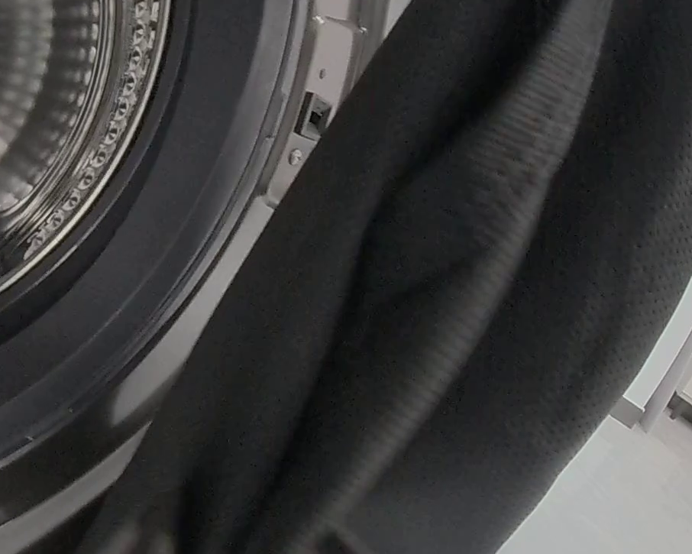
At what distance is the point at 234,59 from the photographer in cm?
15.0

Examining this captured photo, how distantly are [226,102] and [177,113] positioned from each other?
1.26 inches

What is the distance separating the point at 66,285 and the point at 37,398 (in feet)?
0.218

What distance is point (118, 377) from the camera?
15.0cm

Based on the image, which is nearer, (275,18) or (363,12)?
(275,18)

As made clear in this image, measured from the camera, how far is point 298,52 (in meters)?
0.169

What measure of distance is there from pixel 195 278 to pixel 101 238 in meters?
0.057

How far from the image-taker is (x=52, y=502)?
0.137 meters

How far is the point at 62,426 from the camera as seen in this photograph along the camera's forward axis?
129mm

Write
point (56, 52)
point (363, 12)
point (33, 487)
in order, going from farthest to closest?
point (56, 52) > point (363, 12) > point (33, 487)

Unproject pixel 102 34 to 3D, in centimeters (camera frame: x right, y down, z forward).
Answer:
(-23.3, -25.9, 31.7)

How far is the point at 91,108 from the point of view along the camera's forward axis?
1.122 feet

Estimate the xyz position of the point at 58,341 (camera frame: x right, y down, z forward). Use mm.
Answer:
(-120, 28, 137)

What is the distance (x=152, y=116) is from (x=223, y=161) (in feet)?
0.186

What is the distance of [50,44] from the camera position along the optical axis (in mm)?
284

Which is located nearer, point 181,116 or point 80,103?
point 181,116

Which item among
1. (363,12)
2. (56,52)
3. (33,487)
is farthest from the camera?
(56,52)

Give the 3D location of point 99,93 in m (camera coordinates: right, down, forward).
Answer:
(-0.247, -0.200, 0.339)

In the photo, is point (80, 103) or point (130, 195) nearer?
point (130, 195)

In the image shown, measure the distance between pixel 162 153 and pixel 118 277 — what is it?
64mm

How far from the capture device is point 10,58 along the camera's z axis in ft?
0.824

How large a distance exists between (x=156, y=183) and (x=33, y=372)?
102 millimetres

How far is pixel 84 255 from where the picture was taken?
0.168 m
